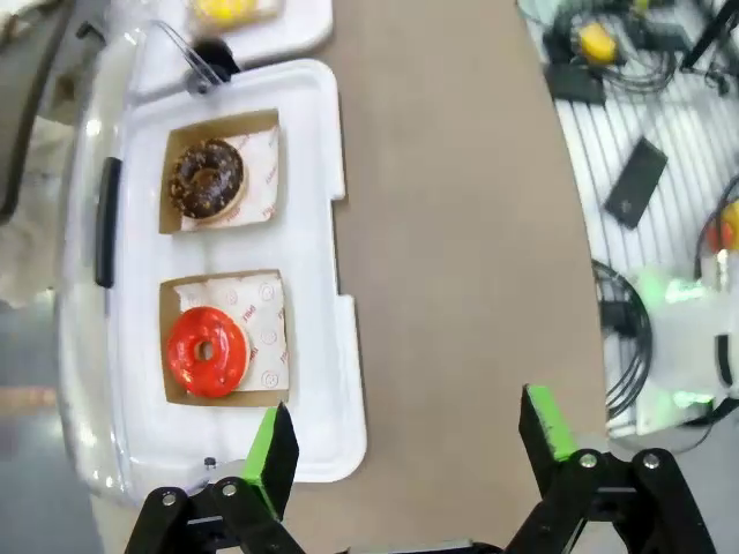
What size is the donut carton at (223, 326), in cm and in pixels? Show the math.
Real size ≈ 13.9 cm
Opposite edges: (221, 274), (227, 406)
Size in the image = √((227 − 221)² + (406 − 274)²) = 132 px
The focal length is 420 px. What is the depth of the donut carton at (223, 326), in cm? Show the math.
Distance from the camera = focal length × real size / size in the image = 420 × 13.9 / 132 = 44.2 cm
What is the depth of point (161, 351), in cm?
40.4
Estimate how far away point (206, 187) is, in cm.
41.6
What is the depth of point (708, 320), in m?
0.370
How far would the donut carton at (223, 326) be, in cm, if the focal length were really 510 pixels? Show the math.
Distance from the camera = focal length × real size / size in the image = 510 × 13.9 / 132 = 53.7 cm
